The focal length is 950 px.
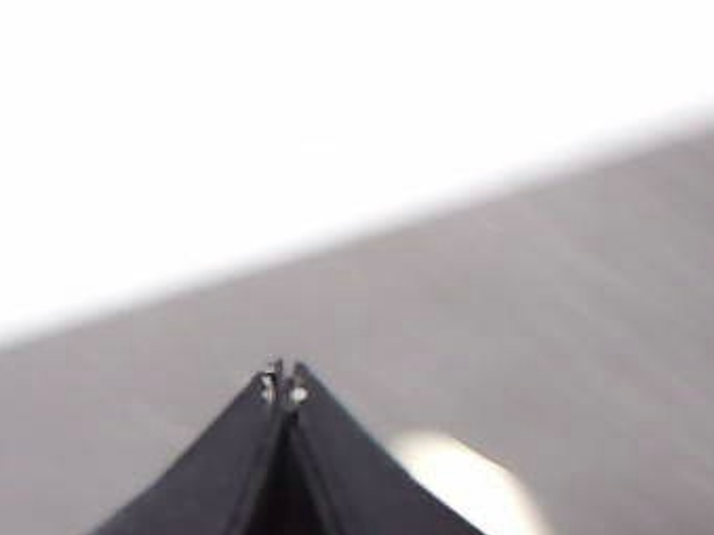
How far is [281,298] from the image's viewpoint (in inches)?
28.50

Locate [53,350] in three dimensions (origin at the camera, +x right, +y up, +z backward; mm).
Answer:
(-231, -64, -719)

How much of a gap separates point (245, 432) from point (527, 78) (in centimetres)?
73.6

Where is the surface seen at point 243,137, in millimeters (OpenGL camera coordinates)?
(-89, 102, -744)

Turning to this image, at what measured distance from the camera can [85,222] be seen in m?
0.732

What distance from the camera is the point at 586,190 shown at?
0.783 metres

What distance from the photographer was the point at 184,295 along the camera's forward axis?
0.756 meters

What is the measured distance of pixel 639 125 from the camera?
860mm

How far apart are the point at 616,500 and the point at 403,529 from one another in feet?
1.413

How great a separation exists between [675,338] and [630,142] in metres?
0.297

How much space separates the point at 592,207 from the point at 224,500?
27.31 inches

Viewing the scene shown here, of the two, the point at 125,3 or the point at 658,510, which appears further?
the point at 125,3

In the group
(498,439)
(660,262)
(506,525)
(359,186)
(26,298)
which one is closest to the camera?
(506,525)

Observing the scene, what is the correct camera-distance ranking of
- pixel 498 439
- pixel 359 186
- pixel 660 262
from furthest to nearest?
pixel 359 186 > pixel 660 262 > pixel 498 439

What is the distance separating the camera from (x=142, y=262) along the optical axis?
761 millimetres

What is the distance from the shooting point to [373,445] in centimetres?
10.5

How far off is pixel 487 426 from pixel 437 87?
1.072ft

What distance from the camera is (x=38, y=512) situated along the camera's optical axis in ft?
1.821

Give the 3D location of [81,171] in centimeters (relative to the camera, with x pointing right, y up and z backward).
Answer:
(-21.1, 7.3, -71.4)

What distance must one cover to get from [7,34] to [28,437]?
0.281 m

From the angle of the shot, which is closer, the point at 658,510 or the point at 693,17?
the point at 658,510

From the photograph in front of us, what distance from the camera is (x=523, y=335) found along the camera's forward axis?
0.625 m

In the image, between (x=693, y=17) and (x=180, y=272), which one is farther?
(x=693, y=17)
